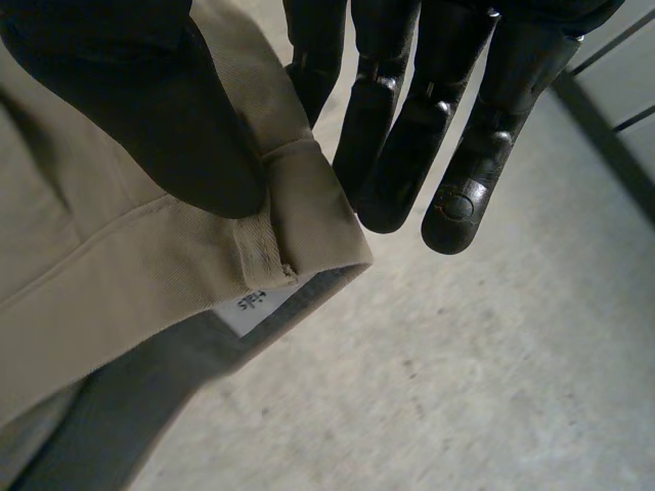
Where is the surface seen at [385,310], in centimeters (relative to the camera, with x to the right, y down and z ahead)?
(11.2, 12.4, 73.6)

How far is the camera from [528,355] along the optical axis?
2.752 feet

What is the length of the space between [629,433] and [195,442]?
92.6 cm

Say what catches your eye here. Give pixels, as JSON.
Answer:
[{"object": "shorts", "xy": [93, 257]}]

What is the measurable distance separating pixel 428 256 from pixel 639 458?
2.130 feet

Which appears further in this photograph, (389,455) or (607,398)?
(607,398)

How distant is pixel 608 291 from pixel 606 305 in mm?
44

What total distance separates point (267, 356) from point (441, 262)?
410 millimetres

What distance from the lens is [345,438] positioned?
62.8 centimetres

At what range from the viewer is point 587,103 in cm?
126.6

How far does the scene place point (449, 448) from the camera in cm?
69.5

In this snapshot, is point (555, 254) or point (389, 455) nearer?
point (389, 455)

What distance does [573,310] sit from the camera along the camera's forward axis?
944mm

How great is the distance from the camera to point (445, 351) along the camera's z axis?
0.76 metres

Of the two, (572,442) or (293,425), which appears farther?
(572,442)

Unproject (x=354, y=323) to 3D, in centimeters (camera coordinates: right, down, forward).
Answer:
(5.3, 14.2, 70.2)

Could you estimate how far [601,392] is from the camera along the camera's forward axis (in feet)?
2.92

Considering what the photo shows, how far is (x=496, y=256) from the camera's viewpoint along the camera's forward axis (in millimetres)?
903
